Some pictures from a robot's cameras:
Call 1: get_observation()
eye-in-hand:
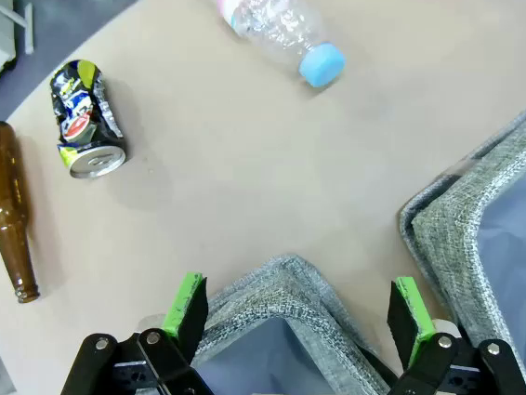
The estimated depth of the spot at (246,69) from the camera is 27.0 cm.
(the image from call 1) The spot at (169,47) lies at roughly 28.8 cm from the camera.
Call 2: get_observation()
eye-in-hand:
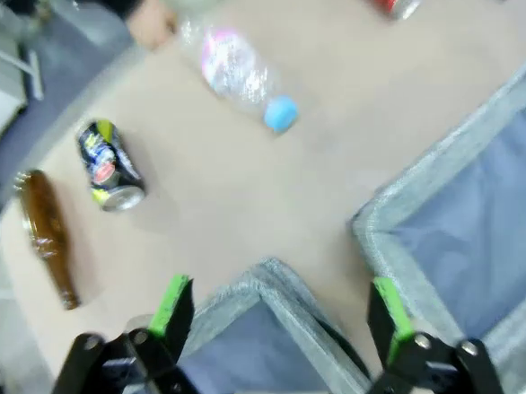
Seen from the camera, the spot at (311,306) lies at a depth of 30.6 cm.
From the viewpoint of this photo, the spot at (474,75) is 29.5 cm away.
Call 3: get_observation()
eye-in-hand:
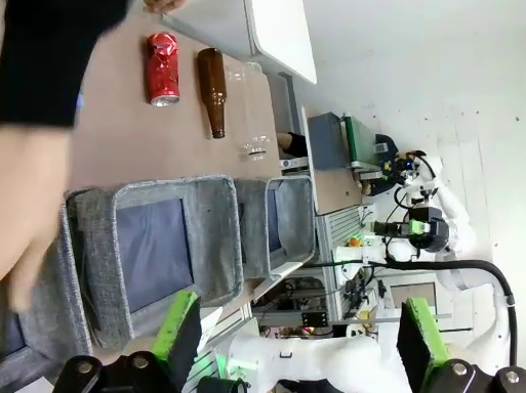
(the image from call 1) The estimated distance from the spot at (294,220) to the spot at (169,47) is 19.7 cm.
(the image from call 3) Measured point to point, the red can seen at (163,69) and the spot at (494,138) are 328.6 cm apart.
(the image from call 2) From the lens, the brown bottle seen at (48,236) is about 35.6 cm away.
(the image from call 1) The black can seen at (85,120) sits 24.8 cm from the camera.
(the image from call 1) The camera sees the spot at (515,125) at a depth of 22.0 cm.
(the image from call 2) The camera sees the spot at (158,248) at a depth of 35.4 cm.
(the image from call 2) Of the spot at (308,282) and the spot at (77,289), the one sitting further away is the spot at (77,289).
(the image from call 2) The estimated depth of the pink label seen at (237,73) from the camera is 32.1 cm.
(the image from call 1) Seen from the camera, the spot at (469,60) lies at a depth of 23.3 cm.
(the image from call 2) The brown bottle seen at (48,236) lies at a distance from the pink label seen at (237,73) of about 31.0 cm.
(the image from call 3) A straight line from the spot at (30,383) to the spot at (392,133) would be 348.3 cm long.
